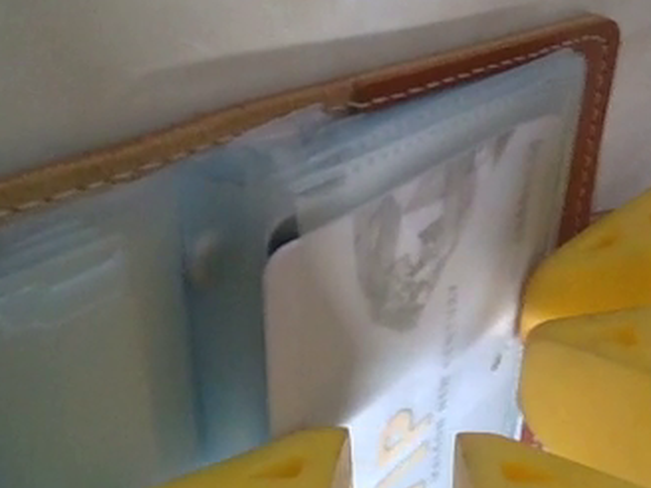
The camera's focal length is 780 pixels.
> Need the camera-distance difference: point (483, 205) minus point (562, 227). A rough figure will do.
About -3 cm.
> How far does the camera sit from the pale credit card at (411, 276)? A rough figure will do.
It's 10 cm away.
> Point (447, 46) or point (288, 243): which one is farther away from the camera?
The farther one is point (447, 46).
